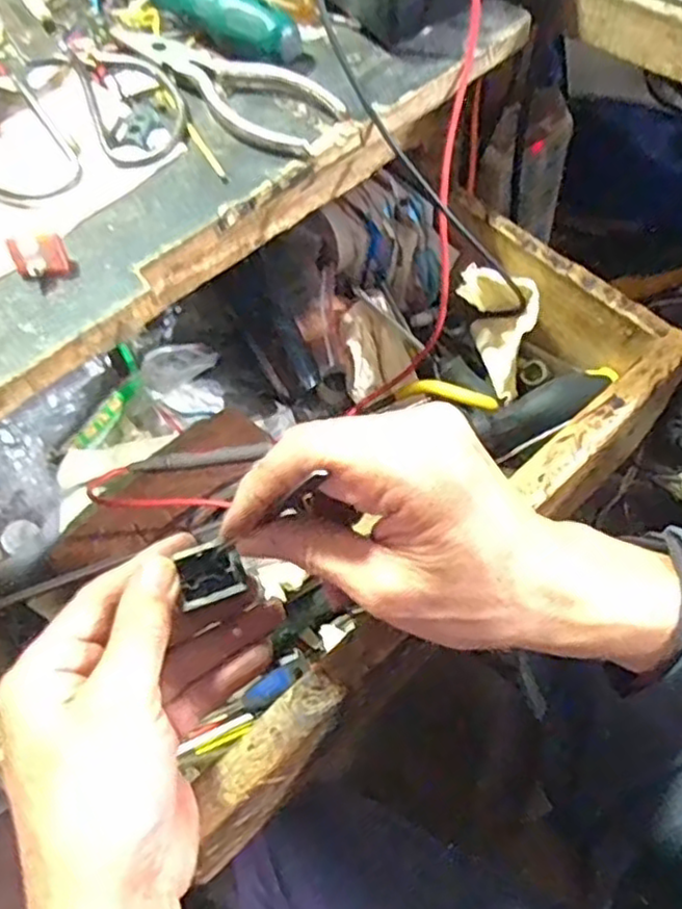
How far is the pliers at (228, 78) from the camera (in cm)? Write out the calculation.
Edges: (114, 39), (337, 97)
Actual span parallel to the image plane: about 12.1 cm
Span in the image = sqrt((337 - 114)^2 + (97 - 39)^2) = 230 px
Focal length: about 720 px
Distance = focal length * actual span / span in the image = 720 * 12.1 / 230 = 37.9 cm
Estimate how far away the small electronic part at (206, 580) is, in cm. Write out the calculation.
Edges: (180, 597), (246, 573)
Actual span parallel to the image plane: about 3.0 cm
Span in the image = sqrt((246 - 180)^2 + (597 - 573)^2) = 70 px
Distance = focal length * actual span / span in the image = 720 * 3.0 / 70 = 30.9 cm
